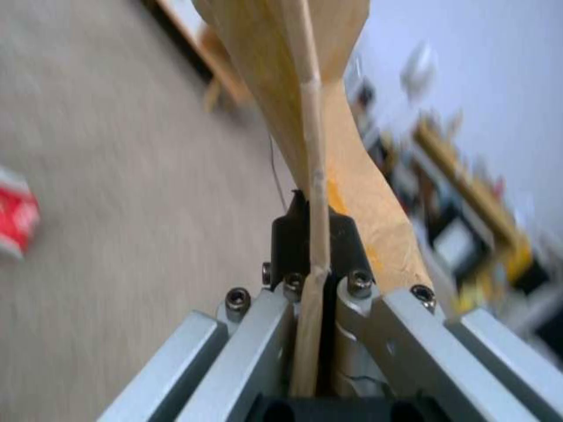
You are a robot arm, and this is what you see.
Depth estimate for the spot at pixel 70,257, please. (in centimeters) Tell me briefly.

About 55 cm.

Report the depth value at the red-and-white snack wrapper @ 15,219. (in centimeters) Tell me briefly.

The depth is 50 cm.

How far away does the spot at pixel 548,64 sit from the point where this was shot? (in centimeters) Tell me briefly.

Somewhere near 330 cm.

